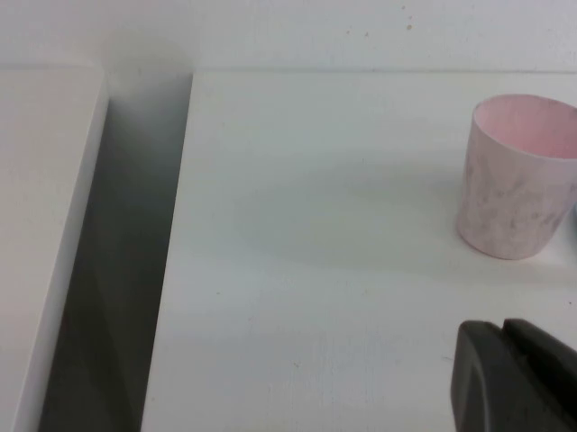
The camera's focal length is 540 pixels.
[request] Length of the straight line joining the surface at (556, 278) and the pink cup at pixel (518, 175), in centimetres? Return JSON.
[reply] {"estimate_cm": 8.4}
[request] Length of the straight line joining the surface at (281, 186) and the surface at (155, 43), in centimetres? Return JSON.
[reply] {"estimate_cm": 24.1}
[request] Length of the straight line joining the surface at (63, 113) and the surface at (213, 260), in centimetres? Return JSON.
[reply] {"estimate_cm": 25.0}
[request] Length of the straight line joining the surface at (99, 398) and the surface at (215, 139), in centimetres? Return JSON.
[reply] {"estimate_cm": 53.0}
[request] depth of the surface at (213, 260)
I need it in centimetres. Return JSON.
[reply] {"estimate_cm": 34.6}
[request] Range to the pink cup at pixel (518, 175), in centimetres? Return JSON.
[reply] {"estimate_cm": 30.5}
